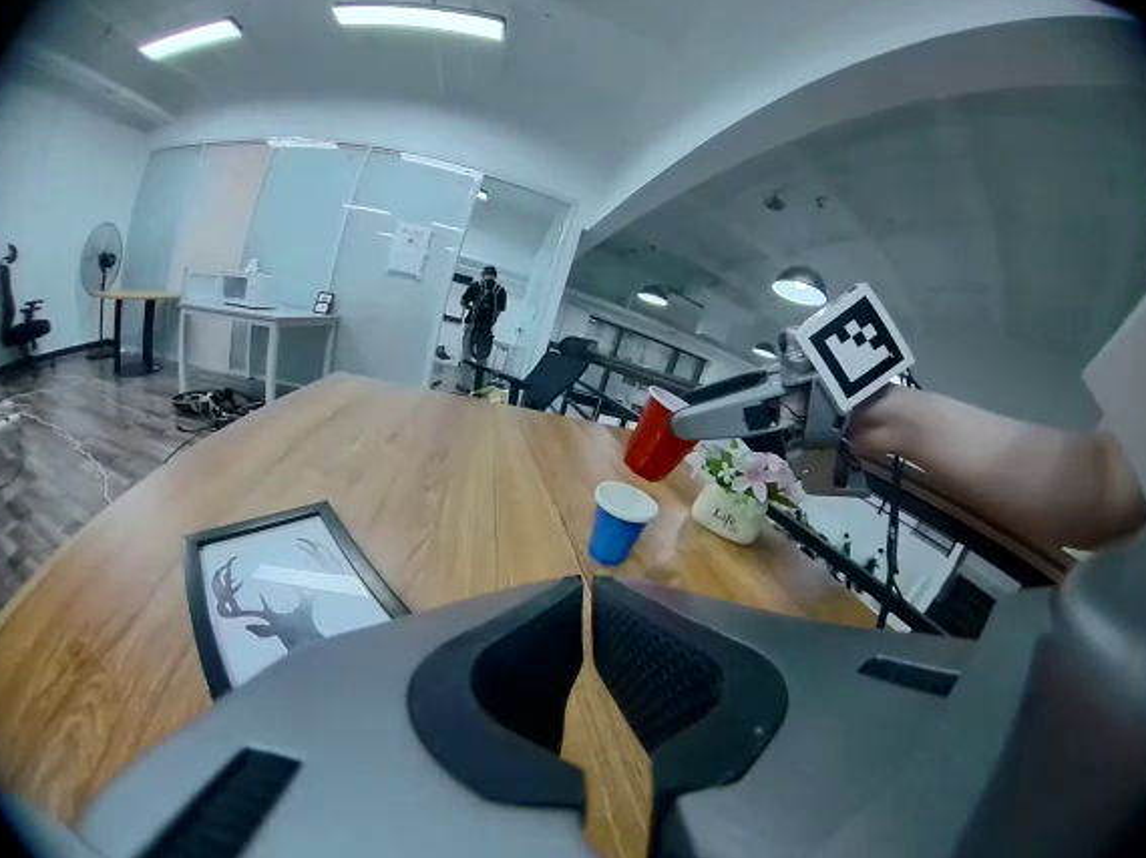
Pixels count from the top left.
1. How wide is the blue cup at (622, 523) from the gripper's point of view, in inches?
2.4
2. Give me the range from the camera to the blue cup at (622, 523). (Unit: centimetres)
32.2
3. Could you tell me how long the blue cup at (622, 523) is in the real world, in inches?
3.9
